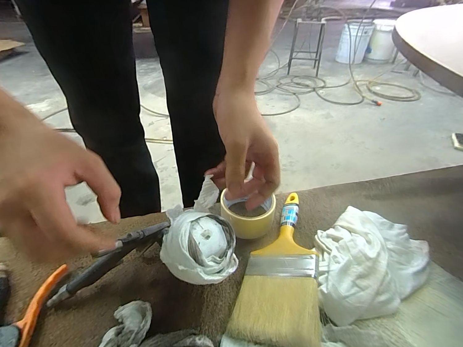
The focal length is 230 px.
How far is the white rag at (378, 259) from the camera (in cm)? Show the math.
Opposite edges: (350, 206), (350, 324)
Actual size ≈ 15.8 cm
Apparent size = 324 − 206 = 118 px
Distance from the camera = focal length × actual size / apparent size = 230 × 15.8 / 118 = 30.8 cm
